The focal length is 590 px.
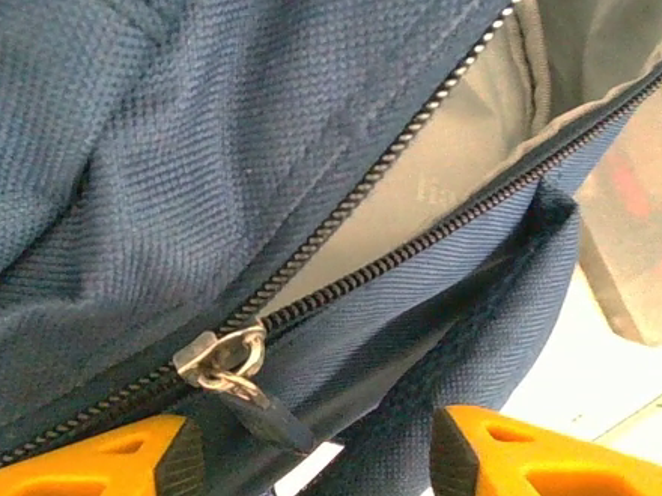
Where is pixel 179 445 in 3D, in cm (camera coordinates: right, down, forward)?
(-2.1, 2.8, 8.3)

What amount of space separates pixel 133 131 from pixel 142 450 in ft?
0.14

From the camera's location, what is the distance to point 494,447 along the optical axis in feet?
0.25

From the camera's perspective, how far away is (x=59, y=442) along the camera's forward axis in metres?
0.09

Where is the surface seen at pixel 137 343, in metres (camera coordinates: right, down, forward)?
(-0.030, 0.015, 0.090)

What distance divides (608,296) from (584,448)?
0.840 feet

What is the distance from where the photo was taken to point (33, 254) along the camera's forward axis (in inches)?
3.30

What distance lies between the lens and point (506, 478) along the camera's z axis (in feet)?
0.23

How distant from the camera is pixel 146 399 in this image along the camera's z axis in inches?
3.69

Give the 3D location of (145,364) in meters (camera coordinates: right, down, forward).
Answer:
(-0.029, 0.018, 0.090)

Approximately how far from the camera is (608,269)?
296 mm

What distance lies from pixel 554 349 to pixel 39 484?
0.29 m

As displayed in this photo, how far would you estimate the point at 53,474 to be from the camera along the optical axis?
0.07m

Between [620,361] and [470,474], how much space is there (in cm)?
29.1

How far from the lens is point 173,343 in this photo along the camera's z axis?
0.299ft

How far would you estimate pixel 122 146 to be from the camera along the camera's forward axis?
0.08 m
